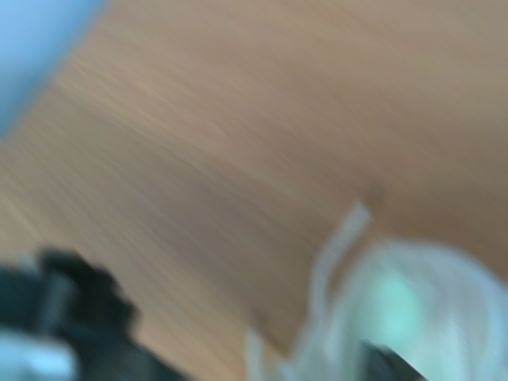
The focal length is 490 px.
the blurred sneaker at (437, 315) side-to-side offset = right: 70 millimetres
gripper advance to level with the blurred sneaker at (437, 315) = 82 millimetres
